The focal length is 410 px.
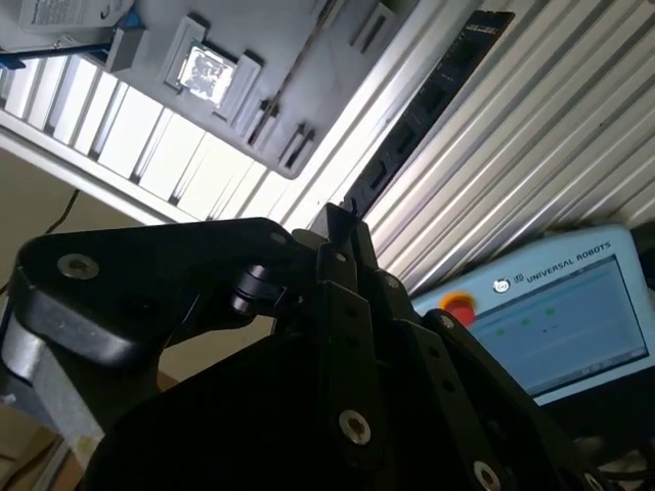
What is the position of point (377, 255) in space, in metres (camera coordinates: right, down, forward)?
(0.053, 0.011, 0.423)

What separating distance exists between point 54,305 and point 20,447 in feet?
7.843

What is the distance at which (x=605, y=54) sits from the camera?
32.3cm

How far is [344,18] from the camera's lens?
300 mm

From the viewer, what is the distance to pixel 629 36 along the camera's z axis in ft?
1.037

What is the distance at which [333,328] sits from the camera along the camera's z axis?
0.267ft

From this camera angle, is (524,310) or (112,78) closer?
(112,78)

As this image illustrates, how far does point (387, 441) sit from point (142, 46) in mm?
342

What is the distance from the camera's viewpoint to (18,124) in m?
0.349

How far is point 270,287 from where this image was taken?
10.5 centimetres

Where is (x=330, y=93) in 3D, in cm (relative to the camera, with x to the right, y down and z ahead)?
(0.3, -12.4, 33.1)

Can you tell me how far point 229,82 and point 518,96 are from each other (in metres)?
0.239

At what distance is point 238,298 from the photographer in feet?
0.340

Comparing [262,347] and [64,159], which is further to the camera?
[64,159]

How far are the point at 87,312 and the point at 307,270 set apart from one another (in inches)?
2.24

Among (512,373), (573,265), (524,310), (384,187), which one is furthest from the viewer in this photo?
(512,373)

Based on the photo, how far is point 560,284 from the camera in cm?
40.2

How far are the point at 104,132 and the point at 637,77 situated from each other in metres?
0.455

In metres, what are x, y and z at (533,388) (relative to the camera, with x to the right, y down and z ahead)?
(0.247, 0.171, 0.480)

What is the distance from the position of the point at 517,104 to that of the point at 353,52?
14.8cm

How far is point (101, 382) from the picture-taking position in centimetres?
6.6

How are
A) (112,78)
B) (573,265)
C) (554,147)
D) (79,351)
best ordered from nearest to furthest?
(79,351) → (112,78) → (554,147) → (573,265)

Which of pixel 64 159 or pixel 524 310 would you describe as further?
pixel 524 310
